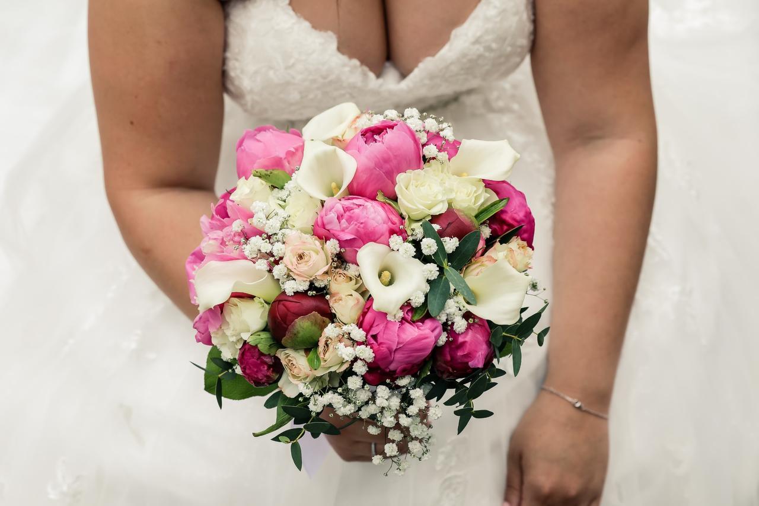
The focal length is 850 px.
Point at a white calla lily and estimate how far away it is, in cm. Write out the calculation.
Pixel: (232, 282)
Edge pixels: (195, 284), (276, 280)
Apparent size = √((276 - 195)² + (284 - 280)²) = 81 px
Actual size ≈ 5.9 cm
Depth = focal length × actual size / apparent size = 850 × 5.9 / 81 = 61.9 cm
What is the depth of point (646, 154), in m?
0.944
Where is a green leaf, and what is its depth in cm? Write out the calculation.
Pixel: (230, 384)
Edge pixels: (206, 368), (268, 394)
Apparent size = √((268 - 206)² + (394 - 368)²) = 67 px
Actual size ≈ 5.6 cm
Depth = focal length × actual size / apparent size = 850 × 5.6 / 67 = 71.0 cm
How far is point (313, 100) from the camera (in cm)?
94.2
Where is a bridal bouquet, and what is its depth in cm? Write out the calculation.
Pixel: (366, 276)
Edge pixels: (208, 389), (517, 158)
Apparent size = √((517 - 208)² + (389 - 158)²) = 386 px
Actual size ≈ 28.5 cm
Depth = focal length × actual size / apparent size = 850 × 28.5 / 386 = 62.8 cm
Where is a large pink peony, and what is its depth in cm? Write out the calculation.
Pixel: (357, 223)
Edge pixels: (313, 223), (402, 223)
Apparent size = 402 - 313 = 89 px
Actual size ≈ 6.3 cm
Depth = focal length × actual size / apparent size = 850 × 6.3 / 89 = 60.2 cm
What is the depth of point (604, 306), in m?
0.927
